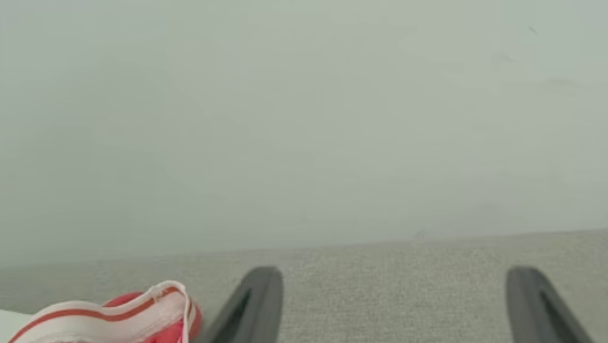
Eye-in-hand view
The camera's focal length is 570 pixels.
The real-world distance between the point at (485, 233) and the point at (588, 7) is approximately 244 millimeters.
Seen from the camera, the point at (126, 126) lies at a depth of 629 millimeters.
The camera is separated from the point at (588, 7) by 514 millimeters.
